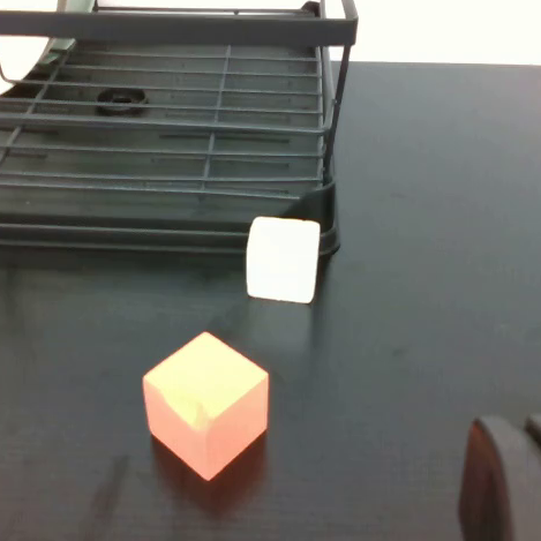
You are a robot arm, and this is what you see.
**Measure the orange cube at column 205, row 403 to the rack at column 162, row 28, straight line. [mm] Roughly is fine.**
~183 millimeters.

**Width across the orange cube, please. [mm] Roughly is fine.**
~53 millimeters.

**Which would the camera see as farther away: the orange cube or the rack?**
The rack.

